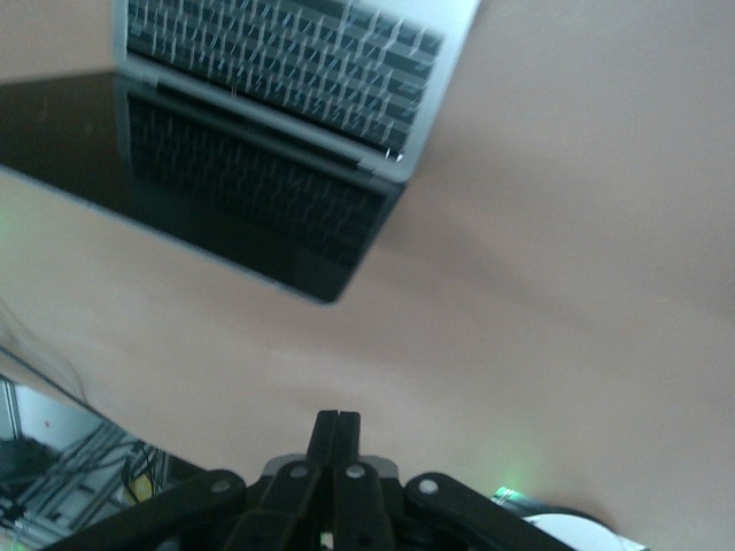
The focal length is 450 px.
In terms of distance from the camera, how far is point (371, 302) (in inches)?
18.80

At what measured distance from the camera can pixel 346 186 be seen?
14.70 inches

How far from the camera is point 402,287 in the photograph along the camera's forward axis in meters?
0.460

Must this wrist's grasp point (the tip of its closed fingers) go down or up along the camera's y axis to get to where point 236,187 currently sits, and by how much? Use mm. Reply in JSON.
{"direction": "up", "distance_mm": 121}

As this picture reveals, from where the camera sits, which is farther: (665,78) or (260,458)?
(260,458)

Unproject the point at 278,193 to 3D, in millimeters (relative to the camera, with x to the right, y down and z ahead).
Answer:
(-66, -60, 317)

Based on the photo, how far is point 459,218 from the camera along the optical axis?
1.348ft

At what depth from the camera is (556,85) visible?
13.48 inches

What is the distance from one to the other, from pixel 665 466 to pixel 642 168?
342 mm

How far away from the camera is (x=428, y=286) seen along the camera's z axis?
451 millimetres

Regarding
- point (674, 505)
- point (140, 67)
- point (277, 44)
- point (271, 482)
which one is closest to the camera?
point (271, 482)

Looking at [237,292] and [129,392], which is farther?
[129,392]

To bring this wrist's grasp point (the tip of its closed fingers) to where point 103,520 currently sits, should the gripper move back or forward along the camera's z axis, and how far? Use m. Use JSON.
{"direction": "back", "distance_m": 0.066}

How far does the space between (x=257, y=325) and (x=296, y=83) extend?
279 mm

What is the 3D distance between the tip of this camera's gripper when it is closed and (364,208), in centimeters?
21.7

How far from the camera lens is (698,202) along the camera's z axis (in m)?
0.357

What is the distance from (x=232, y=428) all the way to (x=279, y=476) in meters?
0.570

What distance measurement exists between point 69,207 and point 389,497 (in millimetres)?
556

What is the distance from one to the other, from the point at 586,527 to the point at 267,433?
42.3 cm

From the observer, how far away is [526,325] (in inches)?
17.54

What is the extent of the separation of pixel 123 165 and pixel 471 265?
0.988 ft

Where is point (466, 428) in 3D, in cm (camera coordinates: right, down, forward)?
(11.4, 18.0, 52.6)

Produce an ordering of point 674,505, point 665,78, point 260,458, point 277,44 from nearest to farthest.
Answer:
1. point 665,78
2. point 277,44
3. point 674,505
4. point 260,458

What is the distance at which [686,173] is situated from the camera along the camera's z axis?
34.9 cm

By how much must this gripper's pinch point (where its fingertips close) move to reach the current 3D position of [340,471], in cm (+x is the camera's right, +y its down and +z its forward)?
(0.3, -0.9, -4.7)

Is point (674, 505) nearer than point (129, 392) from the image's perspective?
Yes

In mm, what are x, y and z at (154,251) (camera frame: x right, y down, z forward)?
(-252, -30, 516)
